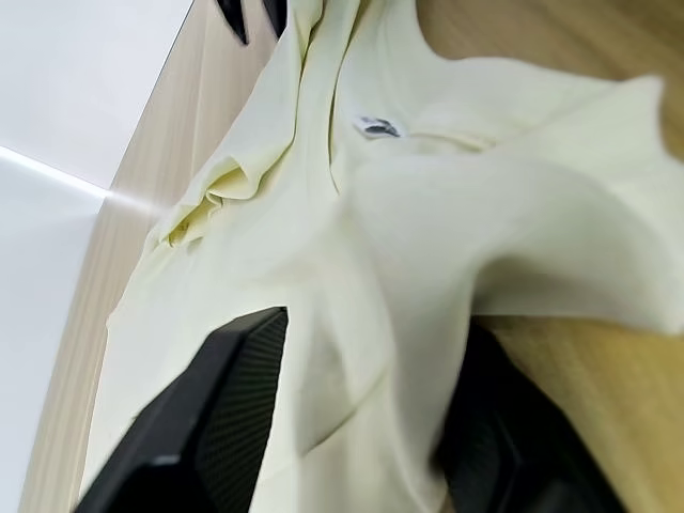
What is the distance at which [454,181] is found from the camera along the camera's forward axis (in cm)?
9.5

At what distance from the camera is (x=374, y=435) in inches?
3.79

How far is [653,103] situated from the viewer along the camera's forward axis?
77mm

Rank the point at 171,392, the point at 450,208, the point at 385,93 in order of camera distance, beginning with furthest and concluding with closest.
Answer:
the point at 385,93 > the point at 450,208 > the point at 171,392

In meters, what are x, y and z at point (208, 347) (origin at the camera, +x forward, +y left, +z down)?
(0.069, 0.030, 0.015)

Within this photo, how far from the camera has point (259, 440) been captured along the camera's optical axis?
77 mm

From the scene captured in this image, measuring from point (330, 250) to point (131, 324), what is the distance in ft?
0.905

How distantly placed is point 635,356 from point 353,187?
0.096 metres

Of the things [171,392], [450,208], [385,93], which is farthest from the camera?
[385,93]

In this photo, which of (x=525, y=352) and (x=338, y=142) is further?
(x=338, y=142)

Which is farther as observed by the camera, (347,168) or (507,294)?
(347,168)

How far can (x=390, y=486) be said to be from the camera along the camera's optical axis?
0.291 ft

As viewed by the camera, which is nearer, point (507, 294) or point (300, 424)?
point (507, 294)

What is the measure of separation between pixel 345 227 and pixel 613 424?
0.094m

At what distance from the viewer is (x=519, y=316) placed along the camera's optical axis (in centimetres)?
7.8

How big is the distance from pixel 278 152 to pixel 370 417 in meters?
0.147

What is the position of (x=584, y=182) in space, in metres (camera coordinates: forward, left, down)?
(0.073, -0.053, -0.021)

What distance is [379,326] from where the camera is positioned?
0.102 metres

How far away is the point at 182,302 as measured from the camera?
9.35 inches

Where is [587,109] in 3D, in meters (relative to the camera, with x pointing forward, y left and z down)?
(0.084, -0.063, -0.044)

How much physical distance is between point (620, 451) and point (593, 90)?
89 millimetres

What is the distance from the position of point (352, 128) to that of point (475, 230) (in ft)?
0.256

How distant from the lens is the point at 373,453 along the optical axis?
3.74 inches
